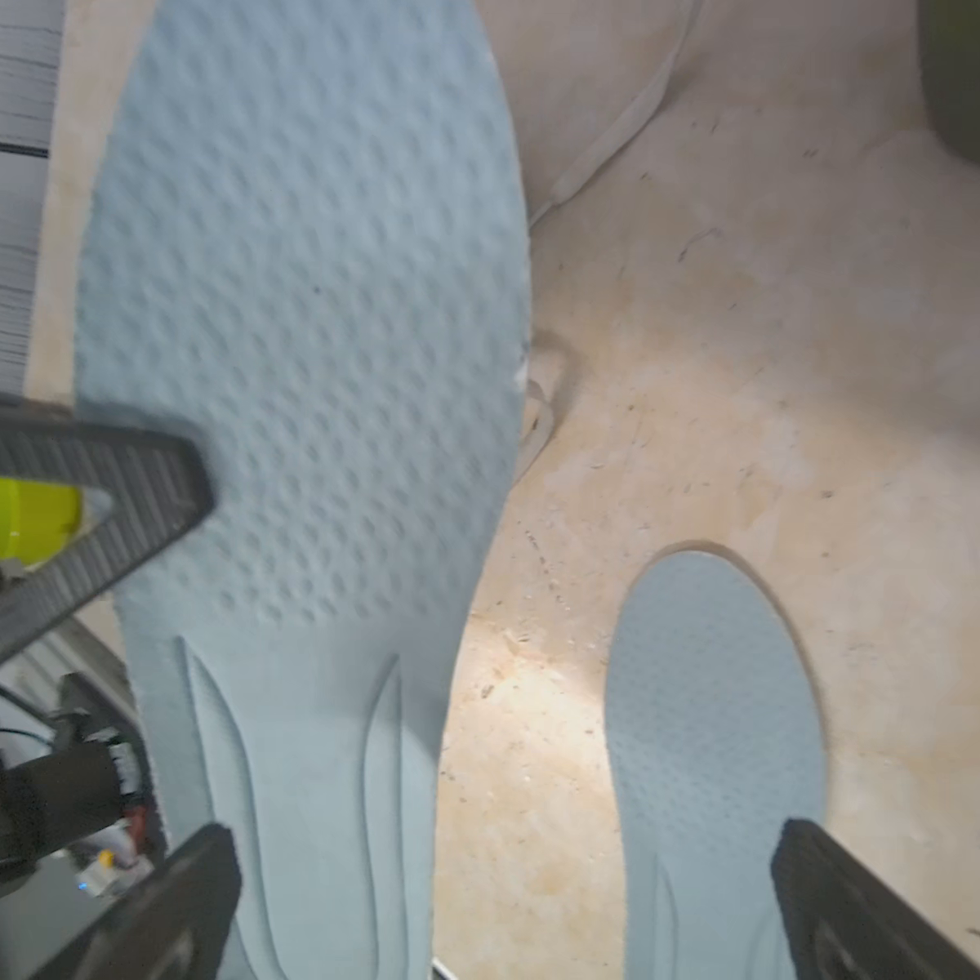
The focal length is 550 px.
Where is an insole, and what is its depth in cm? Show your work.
Location: (710, 709)
Edges: (613, 774), (824, 757)
Apparent size = √((824 - 613)² + (774 - 757)²) = 212 px
True size ≈ 8.4 cm
Depth = focal length · true size / apparent size = 550 · 8.4 / 212 = 21.8 cm
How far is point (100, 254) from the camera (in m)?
0.088
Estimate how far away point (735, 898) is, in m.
0.217
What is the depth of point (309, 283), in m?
0.090
